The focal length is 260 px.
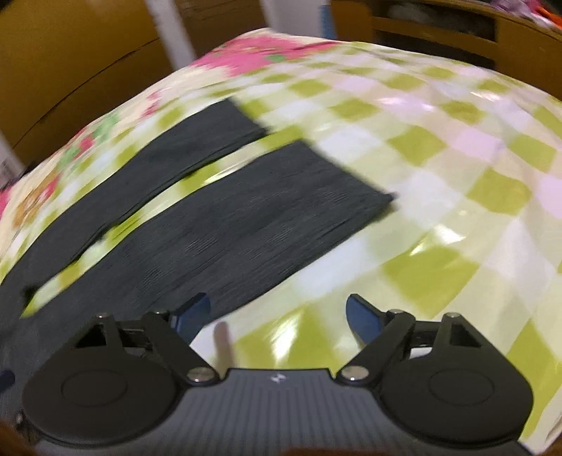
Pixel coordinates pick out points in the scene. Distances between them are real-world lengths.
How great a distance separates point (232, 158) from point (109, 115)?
2.742ft

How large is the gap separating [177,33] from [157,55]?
2.066ft

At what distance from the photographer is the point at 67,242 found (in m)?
0.306

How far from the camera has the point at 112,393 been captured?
0.043m

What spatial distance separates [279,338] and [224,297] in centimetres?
5.4

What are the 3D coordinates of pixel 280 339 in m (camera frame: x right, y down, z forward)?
(0.002, 0.063, 0.158)

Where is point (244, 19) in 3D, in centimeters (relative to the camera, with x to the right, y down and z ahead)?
(-35.5, -238.1, 209.3)

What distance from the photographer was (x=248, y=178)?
264mm

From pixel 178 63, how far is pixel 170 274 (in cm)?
280.7

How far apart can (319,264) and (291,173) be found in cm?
11.1

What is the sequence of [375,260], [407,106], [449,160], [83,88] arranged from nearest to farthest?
[375,260] < [449,160] < [407,106] < [83,88]

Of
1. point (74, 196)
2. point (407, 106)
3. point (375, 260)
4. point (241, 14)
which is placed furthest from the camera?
point (241, 14)

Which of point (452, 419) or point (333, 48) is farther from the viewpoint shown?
point (333, 48)

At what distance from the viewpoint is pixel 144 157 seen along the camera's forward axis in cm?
36.2

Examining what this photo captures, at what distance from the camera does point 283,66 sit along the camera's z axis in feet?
1.702

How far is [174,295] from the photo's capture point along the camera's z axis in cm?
21.3

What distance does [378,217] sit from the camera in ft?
0.664

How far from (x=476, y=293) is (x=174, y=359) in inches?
7.04

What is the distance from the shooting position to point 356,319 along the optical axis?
0.392ft

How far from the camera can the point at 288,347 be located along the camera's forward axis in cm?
15.4

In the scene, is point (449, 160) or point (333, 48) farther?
point (333, 48)

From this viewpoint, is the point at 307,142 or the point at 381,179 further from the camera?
the point at 307,142

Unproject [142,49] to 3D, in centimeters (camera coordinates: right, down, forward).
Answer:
(-108.8, -152.3, 149.1)
